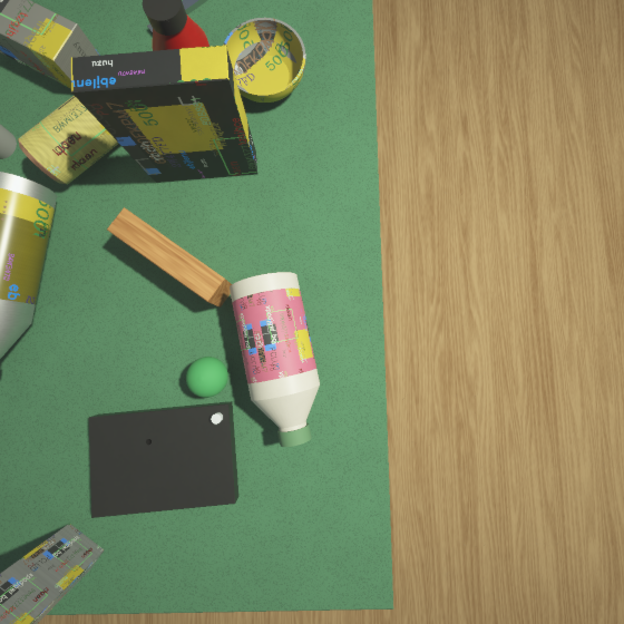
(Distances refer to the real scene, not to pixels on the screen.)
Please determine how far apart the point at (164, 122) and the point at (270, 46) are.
0.19 m.
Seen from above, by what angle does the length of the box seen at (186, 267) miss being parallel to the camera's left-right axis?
35°.
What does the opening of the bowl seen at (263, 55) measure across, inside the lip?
0.08 m.
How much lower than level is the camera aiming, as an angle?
84°.
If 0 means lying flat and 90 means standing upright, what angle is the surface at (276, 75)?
0°.
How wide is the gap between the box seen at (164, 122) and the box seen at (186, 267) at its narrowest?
0.05 m.
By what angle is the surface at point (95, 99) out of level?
90°.
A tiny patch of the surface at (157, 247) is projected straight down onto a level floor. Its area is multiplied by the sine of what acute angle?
90°.
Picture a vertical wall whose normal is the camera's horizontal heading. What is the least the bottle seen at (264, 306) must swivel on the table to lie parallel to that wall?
78°.
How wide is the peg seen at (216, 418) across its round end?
0.01 m.
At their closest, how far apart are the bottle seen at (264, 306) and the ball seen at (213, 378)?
0.02 m.
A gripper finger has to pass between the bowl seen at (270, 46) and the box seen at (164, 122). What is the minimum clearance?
0.04 m.
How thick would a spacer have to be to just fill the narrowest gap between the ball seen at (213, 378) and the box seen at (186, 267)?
0.05 m.
